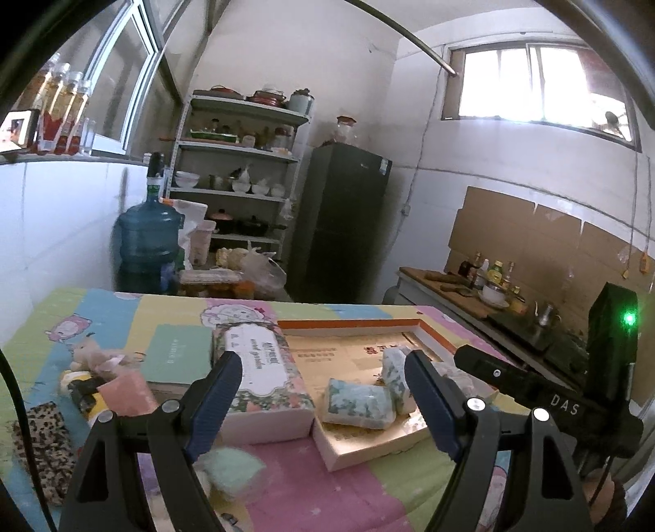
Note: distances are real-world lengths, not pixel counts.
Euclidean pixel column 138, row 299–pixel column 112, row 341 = 0.130 metres
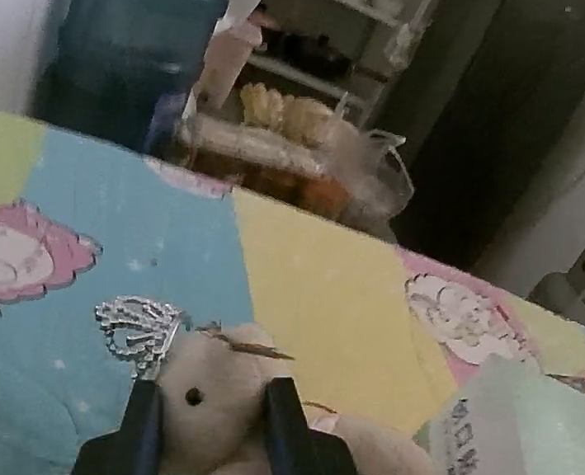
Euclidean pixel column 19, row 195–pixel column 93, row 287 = 0.076 metres
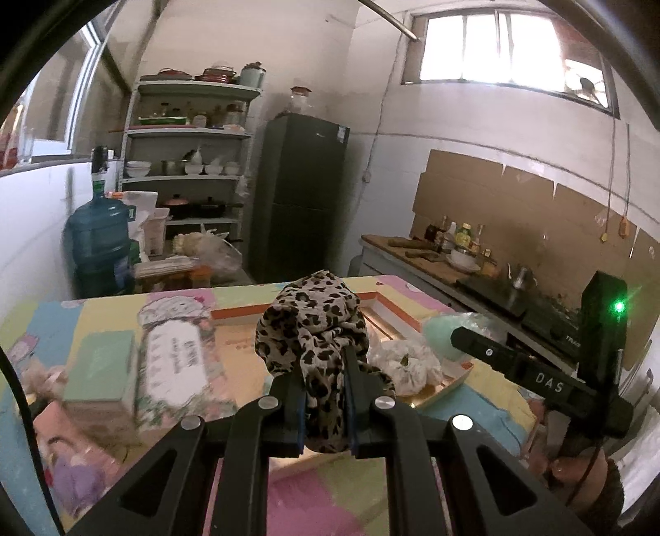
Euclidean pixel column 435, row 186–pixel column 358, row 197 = 0.745 metres
